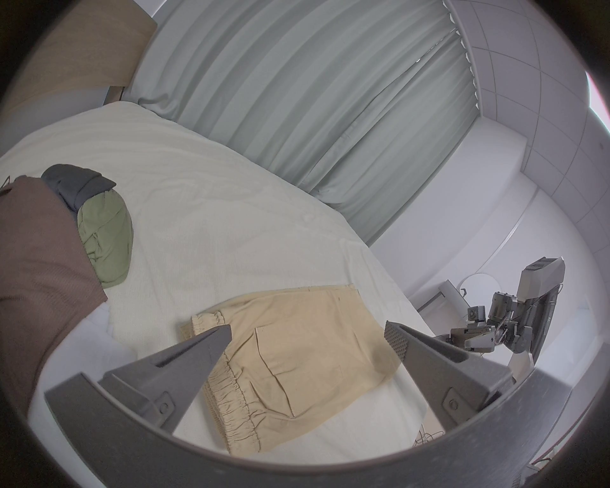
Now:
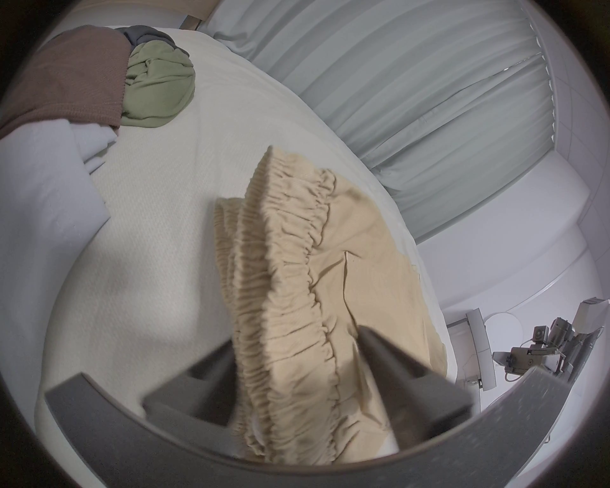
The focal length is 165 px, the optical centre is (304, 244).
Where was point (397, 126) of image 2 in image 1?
[323, 148]
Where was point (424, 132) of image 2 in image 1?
[349, 147]
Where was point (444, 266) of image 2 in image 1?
[403, 254]
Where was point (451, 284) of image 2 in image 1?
[415, 268]
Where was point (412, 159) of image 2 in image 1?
[344, 173]
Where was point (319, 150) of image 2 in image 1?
[245, 217]
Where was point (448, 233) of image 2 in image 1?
[398, 225]
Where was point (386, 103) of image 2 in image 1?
[308, 131]
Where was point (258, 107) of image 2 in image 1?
[184, 204]
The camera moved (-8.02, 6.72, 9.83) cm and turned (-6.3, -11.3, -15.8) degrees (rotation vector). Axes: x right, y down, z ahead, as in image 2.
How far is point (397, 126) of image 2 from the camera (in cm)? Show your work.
Match in image 1: (323, 148)
Lens distortion: too large to triangulate
Depth ≈ 91.2 cm
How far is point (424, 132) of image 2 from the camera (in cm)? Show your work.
Match in image 1: (349, 147)
Lens distortion: too large to triangulate
Depth ≈ 87.2 cm
